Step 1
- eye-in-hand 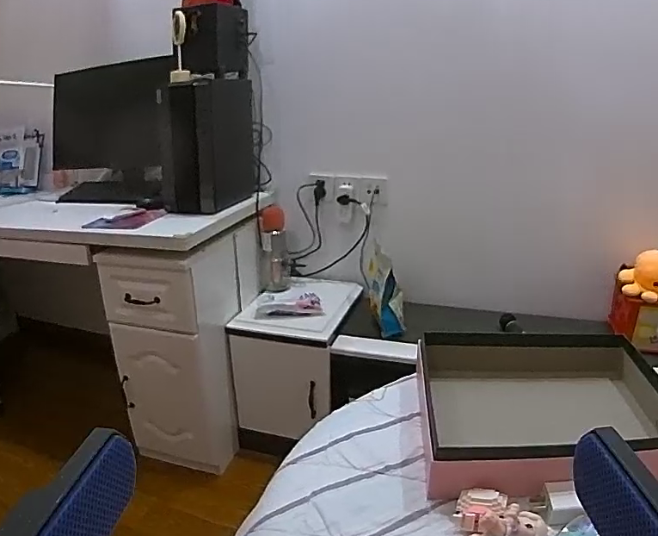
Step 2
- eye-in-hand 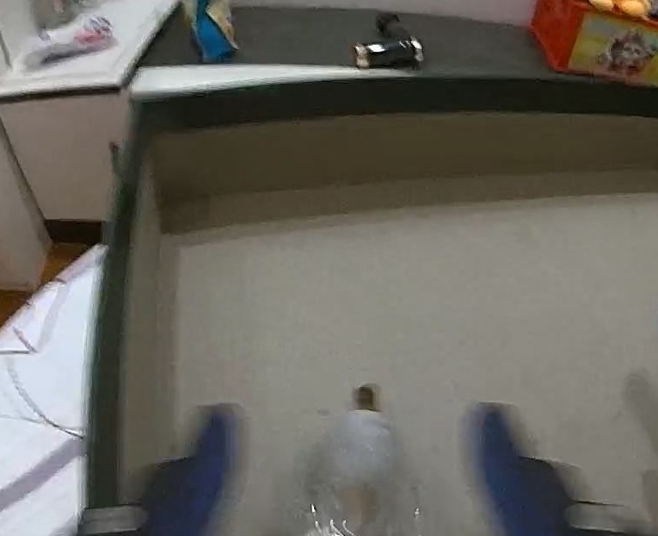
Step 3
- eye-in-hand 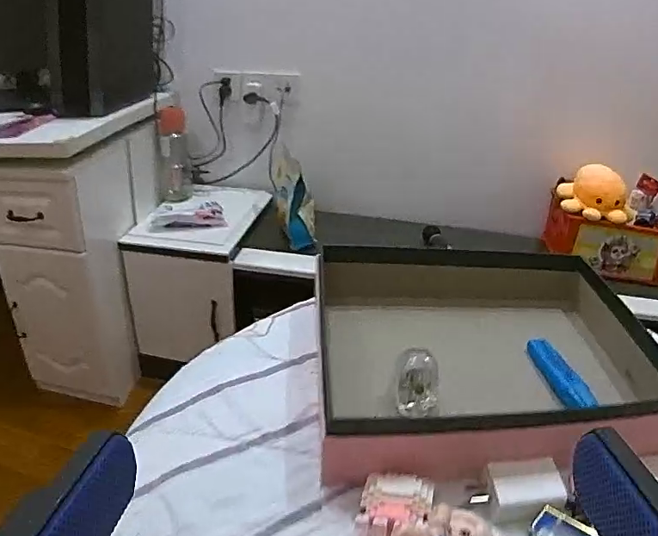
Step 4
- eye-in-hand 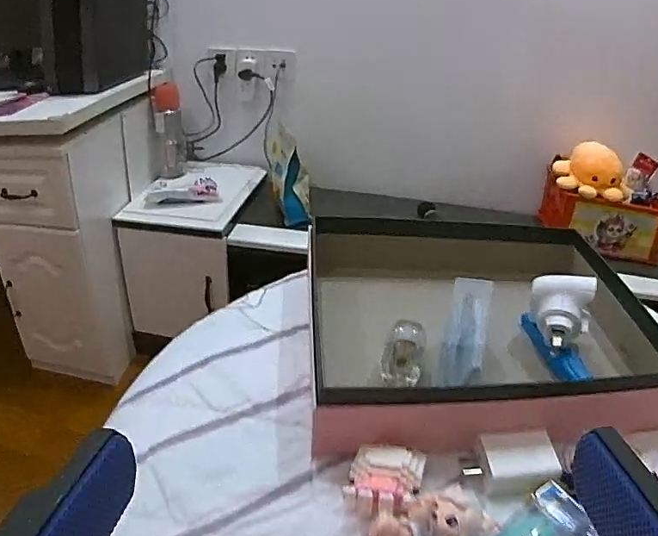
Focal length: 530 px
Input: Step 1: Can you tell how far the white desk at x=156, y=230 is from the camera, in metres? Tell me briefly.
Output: That's 1.29 m.
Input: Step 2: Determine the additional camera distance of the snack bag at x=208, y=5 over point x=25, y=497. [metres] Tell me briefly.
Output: About 0.70 m further away.
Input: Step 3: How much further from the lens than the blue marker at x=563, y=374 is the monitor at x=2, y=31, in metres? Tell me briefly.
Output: Estimated 0.84 m.
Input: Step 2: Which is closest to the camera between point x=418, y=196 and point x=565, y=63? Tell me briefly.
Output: Point x=418, y=196.
